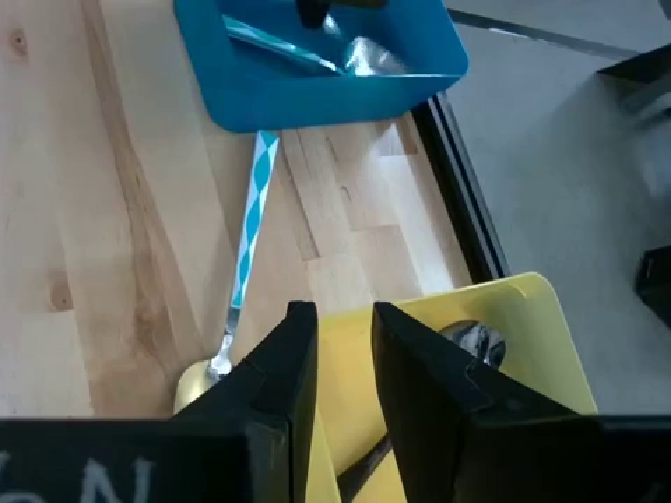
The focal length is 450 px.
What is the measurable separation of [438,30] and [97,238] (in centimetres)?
27.8

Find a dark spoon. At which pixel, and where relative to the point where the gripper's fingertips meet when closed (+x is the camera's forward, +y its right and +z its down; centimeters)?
(469, 336), offset (18.0, 7.9, 3.5)

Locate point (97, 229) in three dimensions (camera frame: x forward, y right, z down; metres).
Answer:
(0.232, -0.125, -0.011)

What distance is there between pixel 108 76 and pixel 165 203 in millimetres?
86

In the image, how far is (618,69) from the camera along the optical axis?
2.507 metres

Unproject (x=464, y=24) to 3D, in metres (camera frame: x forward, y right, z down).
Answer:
(2.010, 0.567, -1.000)

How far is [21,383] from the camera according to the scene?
0.196 meters

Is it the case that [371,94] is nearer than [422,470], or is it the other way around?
[422,470]

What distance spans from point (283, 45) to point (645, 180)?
8.604 feet

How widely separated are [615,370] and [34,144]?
206.1 centimetres

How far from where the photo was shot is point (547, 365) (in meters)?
0.297

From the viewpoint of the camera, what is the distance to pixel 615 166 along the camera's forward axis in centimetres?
227.0

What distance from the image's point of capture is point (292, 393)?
2.56 inches

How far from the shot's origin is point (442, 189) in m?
0.368

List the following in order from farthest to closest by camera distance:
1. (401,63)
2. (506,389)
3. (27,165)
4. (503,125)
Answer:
(503,125), (401,63), (27,165), (506,389)

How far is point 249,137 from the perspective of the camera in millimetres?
296

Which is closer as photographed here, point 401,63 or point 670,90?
point 401,63

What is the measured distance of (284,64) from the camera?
12.85 inches
